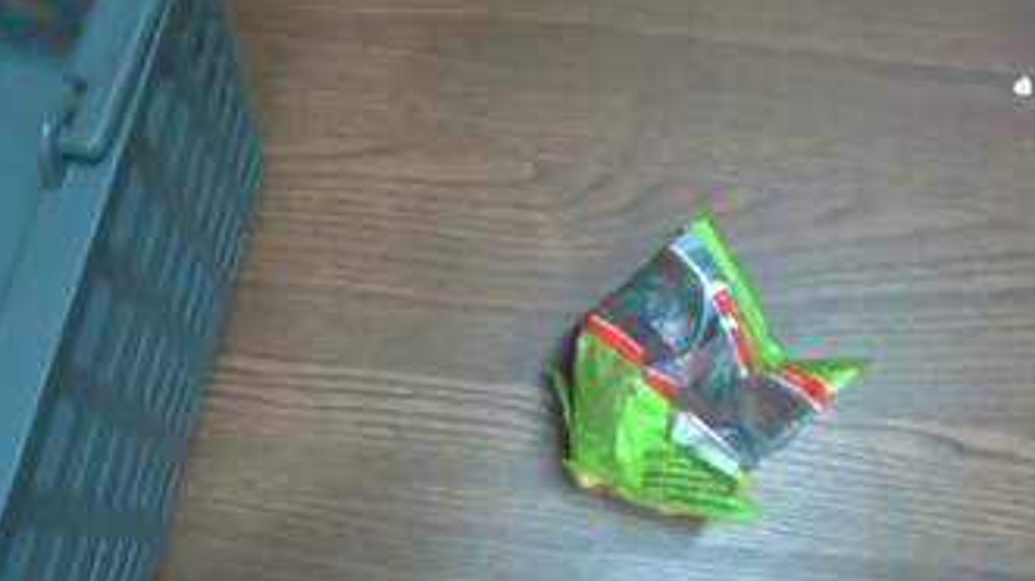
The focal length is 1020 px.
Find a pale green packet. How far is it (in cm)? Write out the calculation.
Pixel: (689, 395)
Edge pixels: (595, 311), (761, 458)
Apparent size = √((761 − 595)² + (458 − 311)²) = 222 px
True size ≈ 10.8 cm
Depth = focal length × true size ÷ apparent size = 1020 × 10.8 ÷ 222 = 49.6 cm
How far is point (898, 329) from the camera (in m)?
0.545
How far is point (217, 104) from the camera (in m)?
0.386
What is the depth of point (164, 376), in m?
0.397
